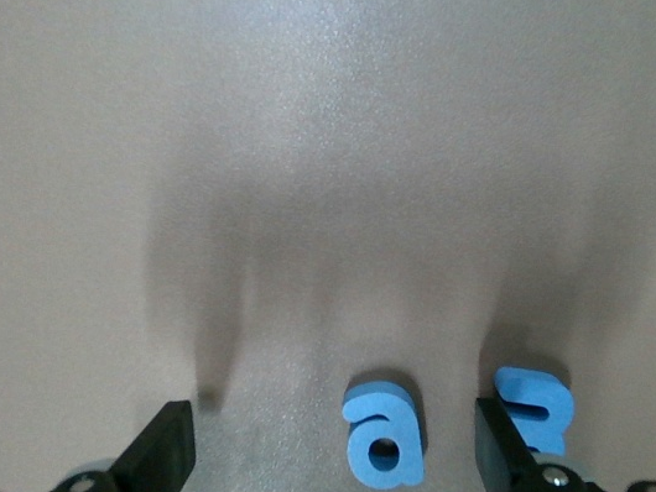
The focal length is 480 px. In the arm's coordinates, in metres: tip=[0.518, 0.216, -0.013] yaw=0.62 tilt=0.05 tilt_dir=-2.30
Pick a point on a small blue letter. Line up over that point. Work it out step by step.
Small blue letter: at (384, 441)
Where the gripper would land: (335, 404)
Gap right in the picture ≈ 0.017 m
Gap up in the picture ≈ -0.009 m
Picture right, in the arm's axes = (cos(yaw), sin(yaw)) = (cos(0.62), sin(0.62)) = (0.814, 0.581)
Picture up, in the arm's axes = (-sin(yaw), cos(yaw)) = (-0.581, 0.814)
Move = gap right · picture right + gap up · picture up = 0.017 · (0.814, 0.581) + (-0.009) · (-0.581, 0.814) = (0.019, 0.003) m
Target = tip + move = (0.518, 0.216) + (0.019, 0.003) = (0.537, 0.219) m
Length of the move = √(0.019² + 0.003²) = 0.019 m
Lined up already (within 0.02 m)? 0.019 < 0.02, so yes
